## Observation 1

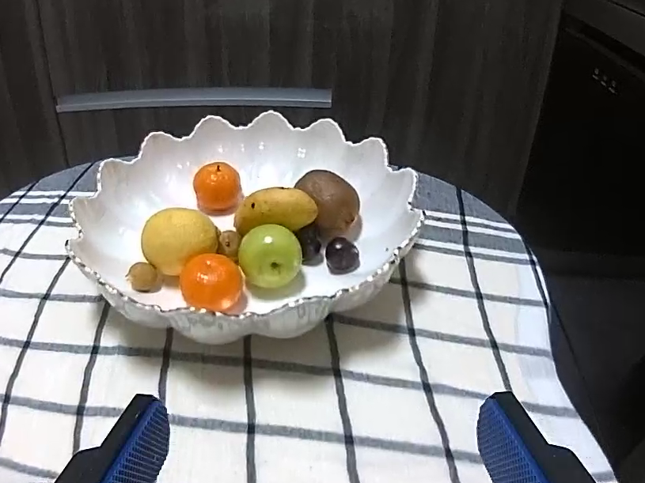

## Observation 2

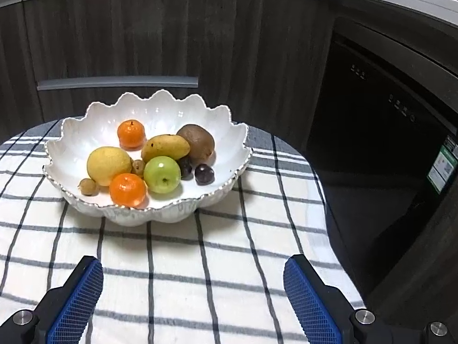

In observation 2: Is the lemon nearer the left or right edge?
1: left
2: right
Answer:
1
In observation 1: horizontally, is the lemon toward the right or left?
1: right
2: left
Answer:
2
